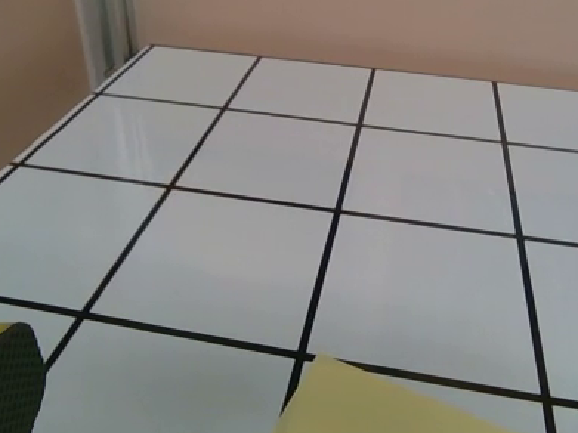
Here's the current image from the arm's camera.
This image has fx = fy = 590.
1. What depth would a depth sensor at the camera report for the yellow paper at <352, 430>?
21.7 centimeters.
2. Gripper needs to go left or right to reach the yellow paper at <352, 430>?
Right.
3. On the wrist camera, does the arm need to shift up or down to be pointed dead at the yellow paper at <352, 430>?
Down.
